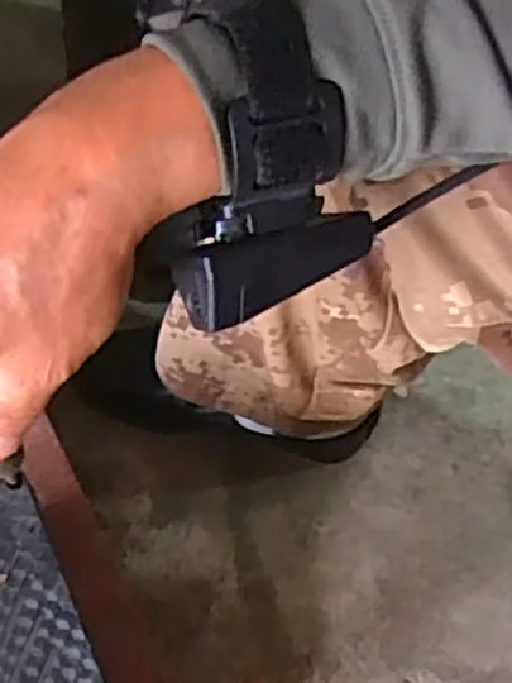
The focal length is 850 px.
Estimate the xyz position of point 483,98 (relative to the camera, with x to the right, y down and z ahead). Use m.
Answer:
(0.067, -0.073, 0.280)

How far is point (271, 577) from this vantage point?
0.739m

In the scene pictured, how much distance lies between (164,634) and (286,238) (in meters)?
0.498

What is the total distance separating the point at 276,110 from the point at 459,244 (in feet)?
0.466

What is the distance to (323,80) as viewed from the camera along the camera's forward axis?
272 mm

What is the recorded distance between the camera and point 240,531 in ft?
2.453

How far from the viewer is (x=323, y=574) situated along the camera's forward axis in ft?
2.458

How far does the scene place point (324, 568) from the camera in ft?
2.465

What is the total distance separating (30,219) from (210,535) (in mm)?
523

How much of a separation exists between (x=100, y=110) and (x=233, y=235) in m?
0.065

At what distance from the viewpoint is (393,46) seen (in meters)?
0.270

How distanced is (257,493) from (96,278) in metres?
0.515

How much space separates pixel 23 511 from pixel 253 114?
291 mm

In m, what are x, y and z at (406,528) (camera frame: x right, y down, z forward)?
(0.130, 0.167, 0.776)

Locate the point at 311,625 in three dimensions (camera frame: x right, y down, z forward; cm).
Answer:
(4.6, 24.4, 73.2)

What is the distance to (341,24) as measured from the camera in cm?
27.3

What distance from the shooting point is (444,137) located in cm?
28.9

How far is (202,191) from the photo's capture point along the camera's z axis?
27.8cm
